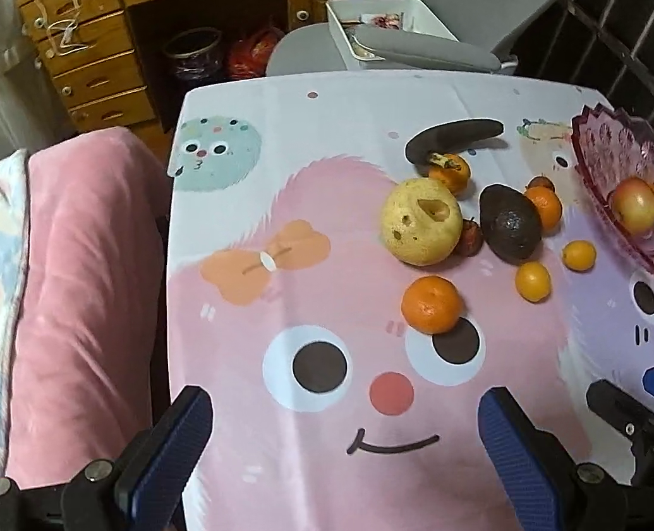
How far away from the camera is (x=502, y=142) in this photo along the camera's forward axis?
0.419m

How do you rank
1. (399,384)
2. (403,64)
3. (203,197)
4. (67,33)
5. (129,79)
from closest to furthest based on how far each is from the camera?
1. (399,384)
2. (203,197)
3. (403,64)
4. (67,33)
5. (129,79)

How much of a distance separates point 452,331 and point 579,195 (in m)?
0.253

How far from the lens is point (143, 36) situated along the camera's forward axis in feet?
3.408

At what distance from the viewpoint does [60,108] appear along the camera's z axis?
1120mm

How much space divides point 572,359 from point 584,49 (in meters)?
0.762

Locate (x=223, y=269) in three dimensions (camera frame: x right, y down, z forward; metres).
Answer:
(-0.090, 0.003, 0.329)

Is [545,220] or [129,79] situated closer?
[545,220]

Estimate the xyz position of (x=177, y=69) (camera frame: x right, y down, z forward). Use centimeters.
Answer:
(-56.6, -74.6, 126.6)

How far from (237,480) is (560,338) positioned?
0.298m

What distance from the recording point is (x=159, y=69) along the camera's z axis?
1230 millimetres

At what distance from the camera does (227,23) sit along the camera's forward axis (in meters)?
1.319

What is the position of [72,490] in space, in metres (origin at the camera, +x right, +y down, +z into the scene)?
(-0.058, 0.049, 0.062)

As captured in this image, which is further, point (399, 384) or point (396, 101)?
point (396, 101)

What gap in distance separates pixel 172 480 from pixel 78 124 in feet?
5.035

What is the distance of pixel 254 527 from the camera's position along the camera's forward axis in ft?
0.758

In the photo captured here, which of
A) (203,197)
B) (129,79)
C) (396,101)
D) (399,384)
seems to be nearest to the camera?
(399,384)

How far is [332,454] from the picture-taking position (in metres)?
0.259

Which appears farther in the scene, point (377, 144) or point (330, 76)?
point (330, 76)

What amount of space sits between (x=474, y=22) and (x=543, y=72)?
319 mm

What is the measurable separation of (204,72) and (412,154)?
127.3 cm

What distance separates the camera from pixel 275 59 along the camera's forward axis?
0.824 metres

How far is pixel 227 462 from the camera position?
0.254 m
